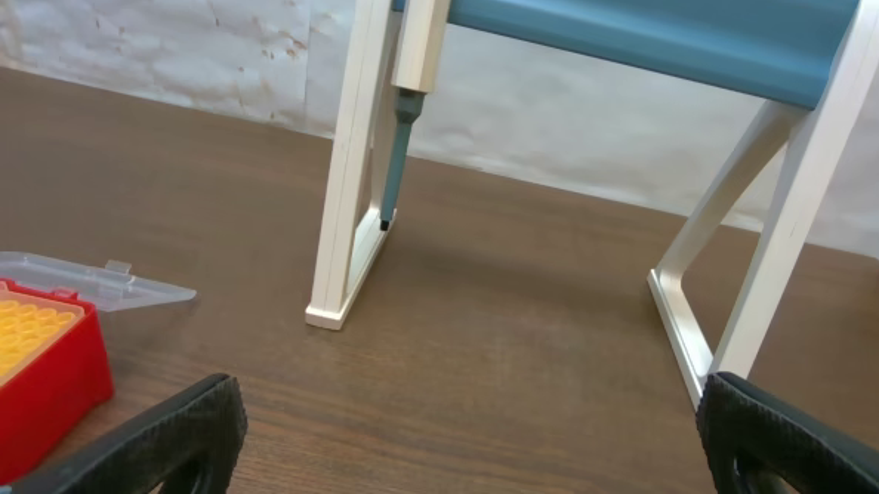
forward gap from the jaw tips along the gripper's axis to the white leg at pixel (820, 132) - 21.5 centimetres
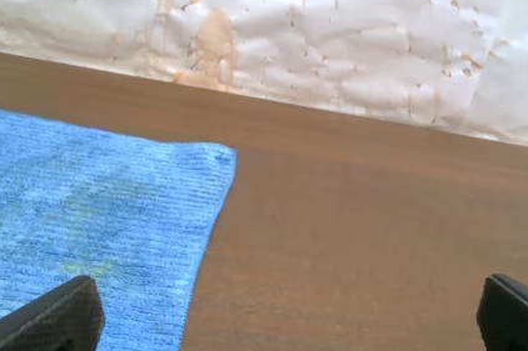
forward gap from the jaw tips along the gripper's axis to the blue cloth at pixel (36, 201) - 20.6 centimetres
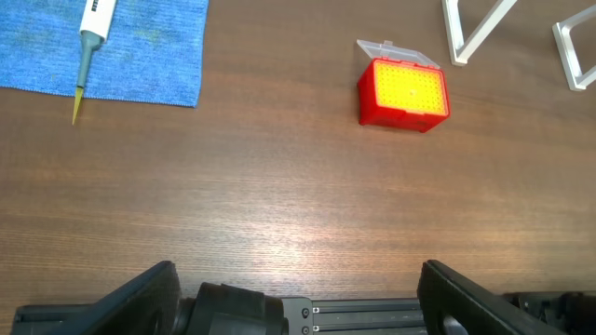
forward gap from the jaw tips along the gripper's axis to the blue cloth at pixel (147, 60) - 36.8 centimetres
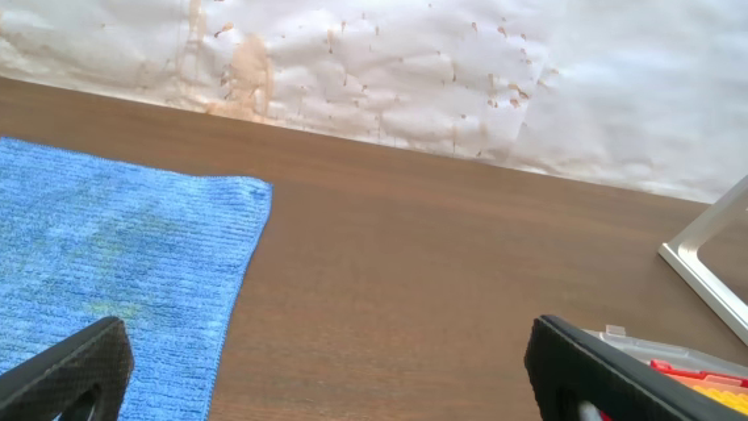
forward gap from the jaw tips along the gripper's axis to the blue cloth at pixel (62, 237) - 20.8 centimetres
